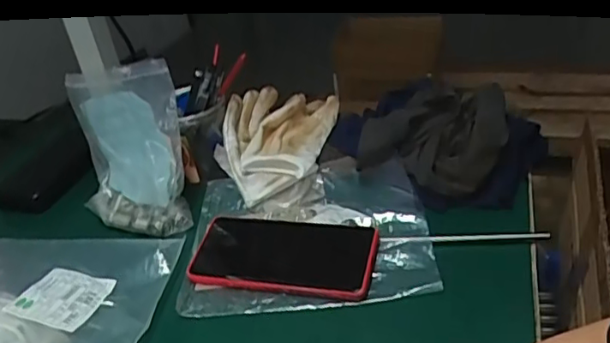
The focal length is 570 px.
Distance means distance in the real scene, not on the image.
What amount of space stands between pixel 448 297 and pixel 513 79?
1728mm

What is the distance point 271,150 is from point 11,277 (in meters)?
0.288

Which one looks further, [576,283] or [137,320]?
[576,283]

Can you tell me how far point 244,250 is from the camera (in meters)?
0.702

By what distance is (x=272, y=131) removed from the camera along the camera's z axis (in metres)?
0.654

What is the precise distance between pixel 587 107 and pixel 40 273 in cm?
172.2

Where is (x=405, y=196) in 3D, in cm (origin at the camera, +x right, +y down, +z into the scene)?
(10.0, 2.5, 56.7)

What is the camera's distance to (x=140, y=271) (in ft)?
1.717

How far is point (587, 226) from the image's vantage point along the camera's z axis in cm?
60.2

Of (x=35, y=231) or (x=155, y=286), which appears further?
(x=35, y=231)

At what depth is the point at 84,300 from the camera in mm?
489

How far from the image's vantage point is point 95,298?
49.5 centimetres

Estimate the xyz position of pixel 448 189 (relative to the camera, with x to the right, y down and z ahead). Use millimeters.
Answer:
(138, 18, 548)

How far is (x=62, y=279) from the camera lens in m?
0.509

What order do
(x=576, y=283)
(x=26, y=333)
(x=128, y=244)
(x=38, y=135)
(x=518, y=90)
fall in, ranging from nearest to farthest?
(x=26, y=333) < (x=128, y=244) < (x=576, y=283) < (x=38, y=135) < (x=518, y=90)

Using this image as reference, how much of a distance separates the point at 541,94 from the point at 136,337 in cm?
180.2

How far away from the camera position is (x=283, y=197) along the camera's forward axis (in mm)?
597

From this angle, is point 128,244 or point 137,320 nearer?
point 137,320

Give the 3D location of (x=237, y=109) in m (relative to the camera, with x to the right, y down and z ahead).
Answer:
(-0.078, -0.072, 0.661)

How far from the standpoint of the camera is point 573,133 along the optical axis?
1.736 meters

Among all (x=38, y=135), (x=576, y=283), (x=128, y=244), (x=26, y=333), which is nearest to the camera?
(x=26, y=333)

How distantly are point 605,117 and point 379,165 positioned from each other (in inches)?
53.98

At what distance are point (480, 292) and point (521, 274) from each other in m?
0.039
